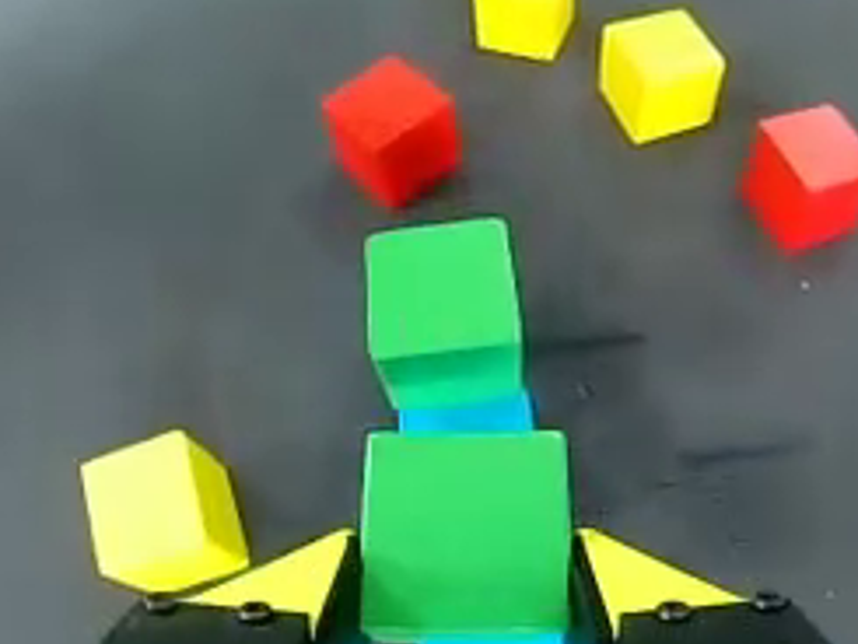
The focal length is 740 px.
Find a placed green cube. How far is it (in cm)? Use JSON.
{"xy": [443, 309], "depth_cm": 14.7}
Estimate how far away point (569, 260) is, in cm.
22.2
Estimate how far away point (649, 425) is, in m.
0.193
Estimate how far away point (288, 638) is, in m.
0.068
